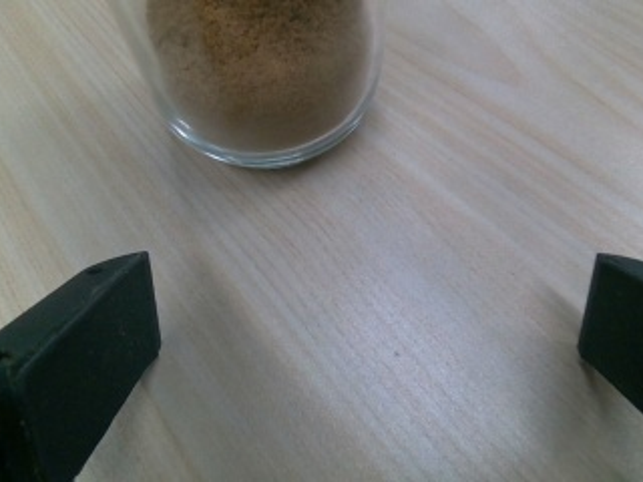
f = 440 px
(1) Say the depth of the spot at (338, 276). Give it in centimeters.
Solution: 7.3 cm.
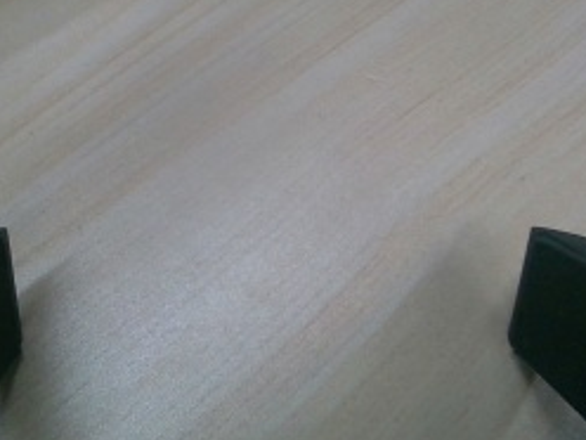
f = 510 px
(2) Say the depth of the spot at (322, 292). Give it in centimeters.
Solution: 13.5 cm.
